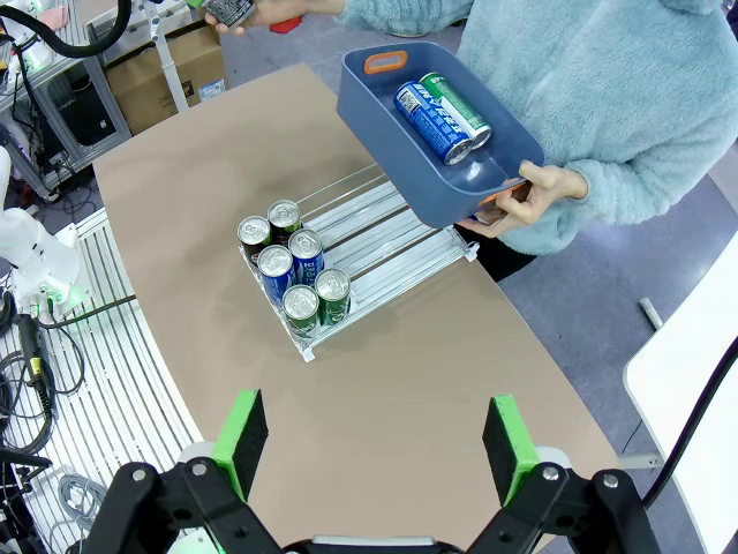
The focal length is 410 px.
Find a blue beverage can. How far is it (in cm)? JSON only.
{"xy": [306, 247], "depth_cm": 61.0}
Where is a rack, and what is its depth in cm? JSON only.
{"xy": [375, 239], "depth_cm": 77.9}
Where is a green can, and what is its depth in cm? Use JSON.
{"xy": [436, 83], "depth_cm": 57.4}
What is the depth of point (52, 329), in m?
0.780
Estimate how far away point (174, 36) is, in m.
1.712
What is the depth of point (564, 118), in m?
0.546
